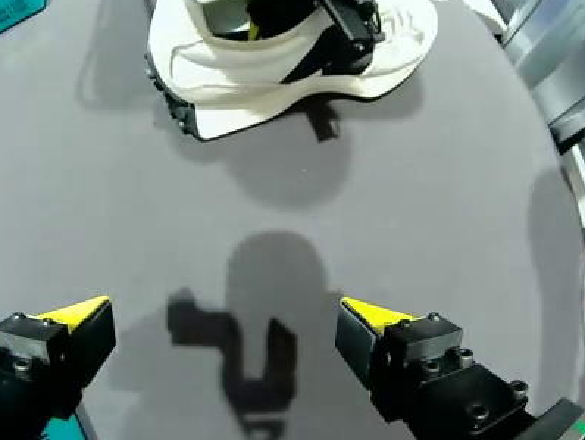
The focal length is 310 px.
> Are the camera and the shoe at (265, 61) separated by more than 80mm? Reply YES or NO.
YES
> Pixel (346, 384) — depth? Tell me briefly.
The camera's distance to pixel (346, 384) comes out to 217mm.
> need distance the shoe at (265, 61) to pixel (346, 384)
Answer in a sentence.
Measured point to point, the shoe at (265, 61) and pixel (346, 384) are 240mm apart.
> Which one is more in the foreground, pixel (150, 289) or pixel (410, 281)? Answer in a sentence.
Between pixel (150, 289) and pixel (410, 281), the one closer to the camera is pixel (150, 289).
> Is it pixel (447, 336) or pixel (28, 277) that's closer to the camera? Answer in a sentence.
Of pixel (447, 336) and pixel (28, 277), the camera is closer to pixel (447, 336).
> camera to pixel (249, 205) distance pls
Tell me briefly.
Pixel (249, 205) lies at roughly 234mm from the camera.
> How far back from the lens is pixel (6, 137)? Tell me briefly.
The estimated depth of pixel (6, 137) from the camera is 206mm.
